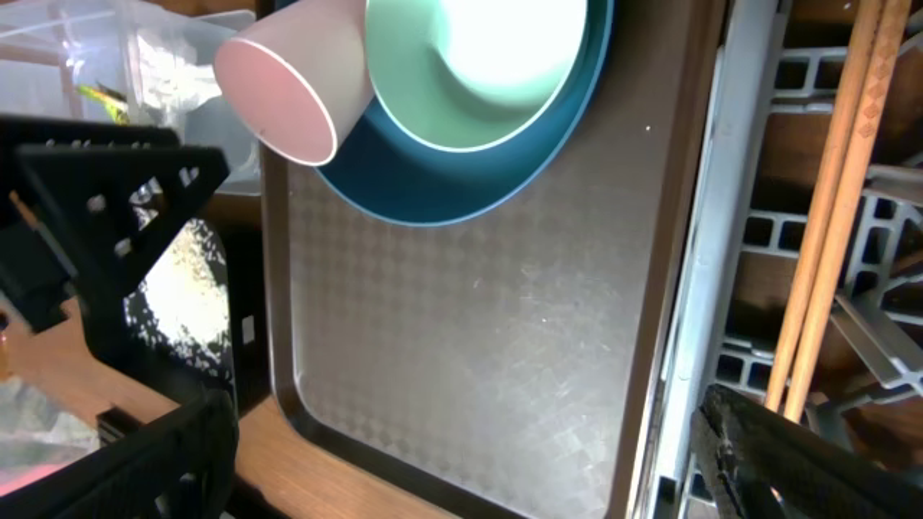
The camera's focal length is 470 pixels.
Which direction, left or right, do you sweep the wooden chopstick seen at (889, 36) to get it farther from the gripper, as the camera sees it?
A. right
B. left
A. right

If the image gets a direction arrow showing which way the gripper must move to reach the wooden chopstick seen at (889, 36), does it point right or left?
A. right
B. left
A. right

